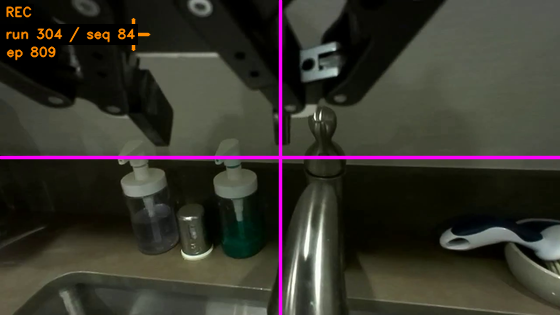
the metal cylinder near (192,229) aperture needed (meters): 0.035
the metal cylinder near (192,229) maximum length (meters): 0.082
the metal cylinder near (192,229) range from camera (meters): 0.448
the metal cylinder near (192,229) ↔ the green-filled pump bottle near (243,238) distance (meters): 0.072
